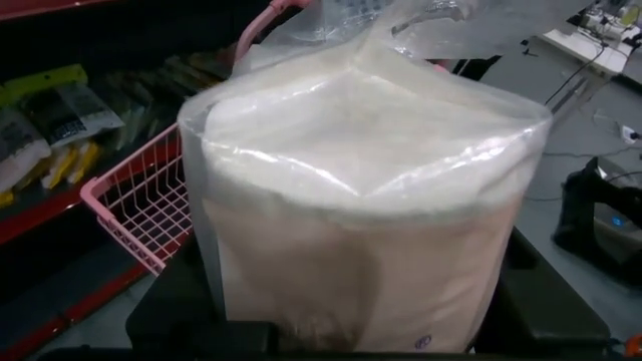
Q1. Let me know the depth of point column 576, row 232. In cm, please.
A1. Depth: 138.6 cm.

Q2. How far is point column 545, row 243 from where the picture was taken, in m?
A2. Looks like 1.438 m.

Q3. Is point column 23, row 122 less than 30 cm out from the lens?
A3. no

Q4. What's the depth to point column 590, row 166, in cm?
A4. Somewhere near 157.6 cm.

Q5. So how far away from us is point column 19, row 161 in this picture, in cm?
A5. It's about 70.3 cm away.

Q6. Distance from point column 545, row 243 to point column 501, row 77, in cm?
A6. Around 121.0 cm.

